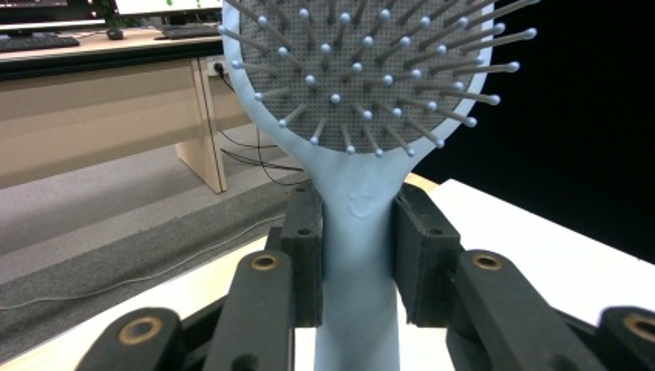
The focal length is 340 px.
Operator: Could you estimate how far the spot at pixel (88, 336) is from the camera?
Options: 59.8 centimetres | 191.0 centimetres | 106.9 centimetres | 33.4 centimetres
Robot: 33.4 centimetres
Operator: Checking: how far is the spot at pixel (133, 164) from my camera right now?
Options: 295.8 centimetres | 139.8 centimetres | 203.4 centimetres
Robot: 203.4 centimetres
Operator: What distance separates the spot at pixel (203, 336) from the camera?
Options: 10.4 centimetres | 6.7 centimetres | 4.4 centimetres | 15.9 centimetres
Robot: 6.7 centimetres
Operator: What's the distance to the spot at pixel (255, 68) from the camera position?
Options: 4.5 centimetres | 8.0 centimetres
Robot: 8.0 centimetres
Operator: How far does the camera sit from the spot at pixel (612, 283)?
Options: 37.2 centimetres | 156.9 centimetres | 60.1 centimetres | 97.1 centimetres
Robot: 37.2 centimetres
